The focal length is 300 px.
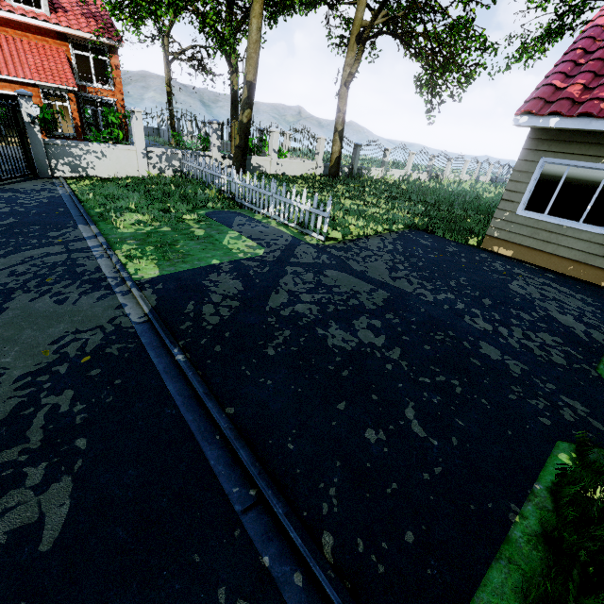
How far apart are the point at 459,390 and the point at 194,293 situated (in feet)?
12.8

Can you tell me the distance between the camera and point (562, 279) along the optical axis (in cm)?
702

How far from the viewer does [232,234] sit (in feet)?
24.3

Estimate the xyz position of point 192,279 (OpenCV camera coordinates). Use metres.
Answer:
(-1.87, -0.38, 5.17)

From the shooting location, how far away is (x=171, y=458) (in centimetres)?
247

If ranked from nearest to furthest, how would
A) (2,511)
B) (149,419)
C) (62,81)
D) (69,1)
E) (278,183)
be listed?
(2,511), (149,419), (278,183), (62,81), (69,1)

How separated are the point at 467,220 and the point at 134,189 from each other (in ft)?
41.5

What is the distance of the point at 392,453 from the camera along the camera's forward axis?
268cm

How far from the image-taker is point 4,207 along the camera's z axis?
741 cm

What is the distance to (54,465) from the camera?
229cm

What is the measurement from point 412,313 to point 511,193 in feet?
19.3

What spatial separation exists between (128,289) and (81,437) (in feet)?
9.05

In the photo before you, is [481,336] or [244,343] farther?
[481,336]

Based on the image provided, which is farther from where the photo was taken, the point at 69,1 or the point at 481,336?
the point at 69,1

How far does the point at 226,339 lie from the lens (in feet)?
12.7

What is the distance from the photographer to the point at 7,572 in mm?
1744

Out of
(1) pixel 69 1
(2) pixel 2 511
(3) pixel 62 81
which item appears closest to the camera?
(2) pixel 2 511

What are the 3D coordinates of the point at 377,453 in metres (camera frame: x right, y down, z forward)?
(0.67, 1.34, 2.67)

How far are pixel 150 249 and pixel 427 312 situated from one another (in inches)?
214

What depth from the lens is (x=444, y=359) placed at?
12.9ft

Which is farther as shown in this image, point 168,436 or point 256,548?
point 168,436

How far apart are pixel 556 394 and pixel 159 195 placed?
10.9 m

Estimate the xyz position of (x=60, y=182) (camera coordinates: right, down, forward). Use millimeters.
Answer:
(-8415, -4166, 10539)
